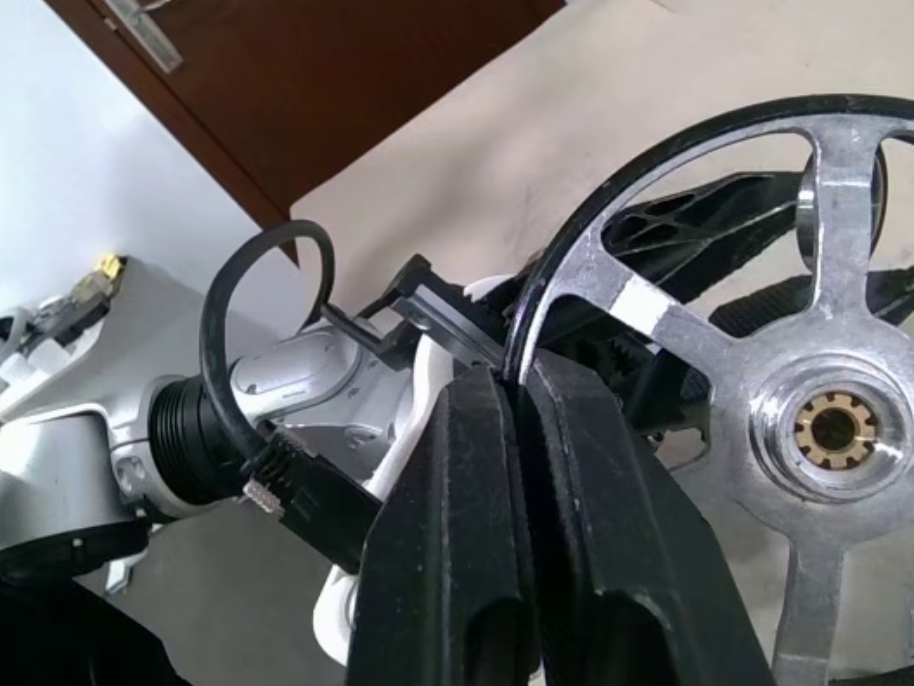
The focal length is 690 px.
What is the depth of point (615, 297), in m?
0.100
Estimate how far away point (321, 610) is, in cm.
14.8
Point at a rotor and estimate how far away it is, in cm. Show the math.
Location: (804, 423)
Opposite edges: (795, 430), (878, 430)
Size in the image = 878 - 795 = 83 px
Physical size ≈ 1.2 cm
Depth = focal length * physical size / size in the image = 690 * 1.2 / 83 = 10.0 cm
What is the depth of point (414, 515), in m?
0.064
